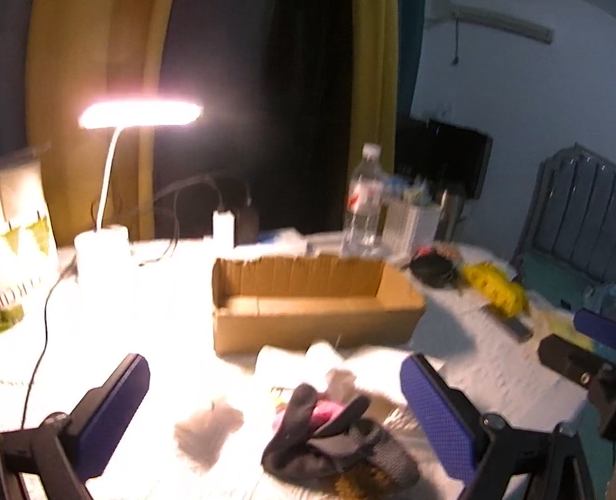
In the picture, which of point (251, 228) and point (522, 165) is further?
point (522, 165)

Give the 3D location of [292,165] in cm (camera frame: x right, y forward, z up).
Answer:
(-5.1, 105.7, 30.3)

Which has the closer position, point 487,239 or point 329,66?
point 329,66

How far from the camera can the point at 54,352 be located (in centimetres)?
24.5

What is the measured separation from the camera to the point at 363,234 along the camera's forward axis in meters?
0.575

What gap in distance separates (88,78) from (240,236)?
0.424 m

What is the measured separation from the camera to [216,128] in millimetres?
837

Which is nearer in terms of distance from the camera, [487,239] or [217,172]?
[217,172]

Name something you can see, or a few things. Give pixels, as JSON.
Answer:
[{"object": "open brown corrugated cardboard box", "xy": [313, 308]}]

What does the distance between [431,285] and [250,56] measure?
2.745 ft

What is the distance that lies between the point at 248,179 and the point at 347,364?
2.618 ft

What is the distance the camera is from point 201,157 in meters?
0.845

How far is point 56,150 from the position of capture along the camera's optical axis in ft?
1.270

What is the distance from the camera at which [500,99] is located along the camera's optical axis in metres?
1.655

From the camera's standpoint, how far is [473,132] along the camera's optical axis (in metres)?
1.634

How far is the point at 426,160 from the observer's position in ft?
6.152

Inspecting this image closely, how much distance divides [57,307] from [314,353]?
1.186 ft

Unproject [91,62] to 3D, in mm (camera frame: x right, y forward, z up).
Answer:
(-372, 359, 353)
